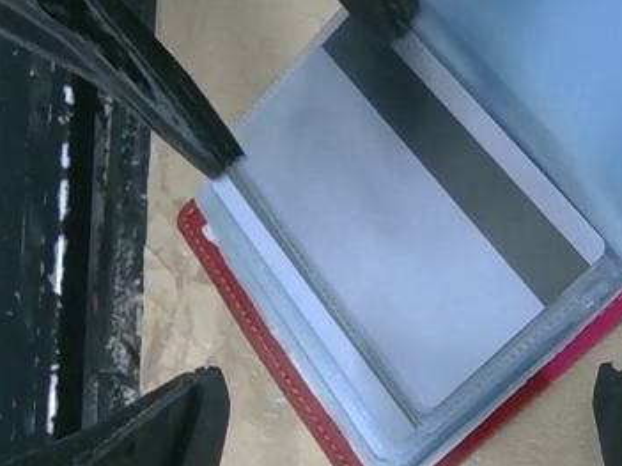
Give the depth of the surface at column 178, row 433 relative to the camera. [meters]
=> 0.12 m
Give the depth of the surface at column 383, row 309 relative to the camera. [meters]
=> 0.18 m
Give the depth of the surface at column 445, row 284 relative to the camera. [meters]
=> 0.17 m
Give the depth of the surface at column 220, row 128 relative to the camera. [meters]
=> 0.14 m
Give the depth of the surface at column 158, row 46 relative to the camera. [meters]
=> 0.12 m
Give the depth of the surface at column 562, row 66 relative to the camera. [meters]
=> 0.16 m
